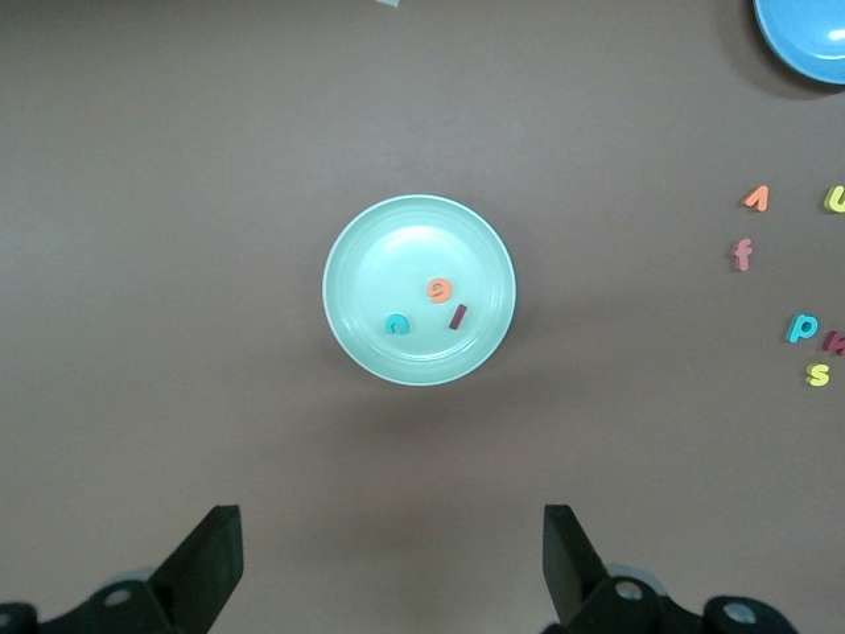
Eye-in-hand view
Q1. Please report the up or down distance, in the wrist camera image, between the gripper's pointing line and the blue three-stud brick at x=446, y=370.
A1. I don't see the blue three-stud brick anywhere in the frame.

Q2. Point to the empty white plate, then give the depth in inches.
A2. I can't spot any empty white plate.

